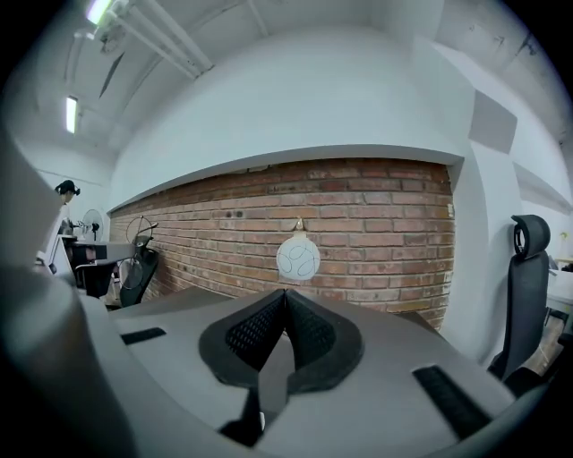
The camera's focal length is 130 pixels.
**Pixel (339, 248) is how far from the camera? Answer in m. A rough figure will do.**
About 0.53 m.

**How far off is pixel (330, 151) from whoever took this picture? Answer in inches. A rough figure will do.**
About 18 in.

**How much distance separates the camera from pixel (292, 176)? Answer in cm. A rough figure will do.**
About 61 cm.

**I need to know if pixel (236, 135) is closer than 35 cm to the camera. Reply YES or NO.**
NO.

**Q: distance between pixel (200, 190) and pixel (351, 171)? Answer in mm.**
About 869 mm.

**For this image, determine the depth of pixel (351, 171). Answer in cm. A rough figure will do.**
About 54 cm.

